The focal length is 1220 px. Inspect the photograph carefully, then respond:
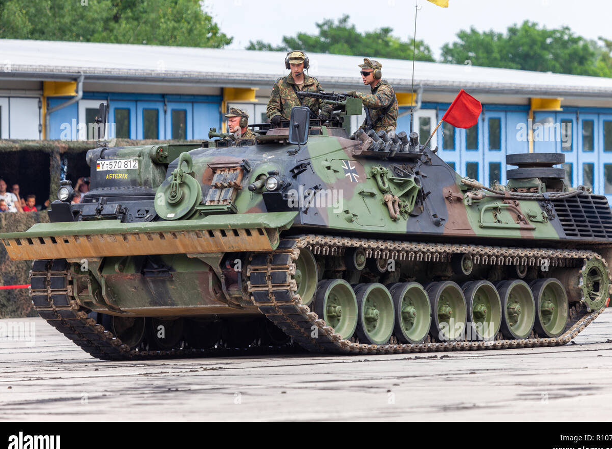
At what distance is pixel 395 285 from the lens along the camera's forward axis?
18.0 m

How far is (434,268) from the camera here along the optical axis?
19.2 m

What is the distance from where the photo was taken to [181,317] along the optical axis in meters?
18.8

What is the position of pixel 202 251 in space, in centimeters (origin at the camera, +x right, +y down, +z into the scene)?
(-131, 34, 1556)

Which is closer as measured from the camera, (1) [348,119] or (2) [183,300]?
(2) [183,300]

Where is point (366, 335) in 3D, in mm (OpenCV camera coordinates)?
(835, 1549, 16980)

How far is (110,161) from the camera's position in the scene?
681 inches

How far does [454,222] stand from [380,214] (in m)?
1.85

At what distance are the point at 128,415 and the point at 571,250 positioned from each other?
42.0ft

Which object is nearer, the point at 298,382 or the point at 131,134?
the point at 298,382

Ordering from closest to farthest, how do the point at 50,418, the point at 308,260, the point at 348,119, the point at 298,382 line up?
the point at 50,418 < the point at 298,382 < the point at 308,260 < the point at 348,119

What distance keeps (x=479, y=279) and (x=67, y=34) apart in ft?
140

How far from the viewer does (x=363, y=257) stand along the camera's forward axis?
17104mm

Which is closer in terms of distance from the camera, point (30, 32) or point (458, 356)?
point (458, 356)

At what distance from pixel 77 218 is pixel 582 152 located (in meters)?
28.5

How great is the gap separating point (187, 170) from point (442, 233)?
409 cm

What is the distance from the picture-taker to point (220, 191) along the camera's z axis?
53.5 feet

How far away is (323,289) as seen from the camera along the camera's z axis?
16406 millimetres

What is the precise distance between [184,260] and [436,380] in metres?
4.83

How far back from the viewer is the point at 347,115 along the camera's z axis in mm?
17791

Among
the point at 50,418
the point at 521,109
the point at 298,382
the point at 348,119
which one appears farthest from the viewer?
the point at 521,109

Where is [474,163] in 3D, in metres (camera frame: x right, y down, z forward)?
(5.58, -2.02, 40.43)

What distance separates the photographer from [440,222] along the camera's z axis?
720 inches
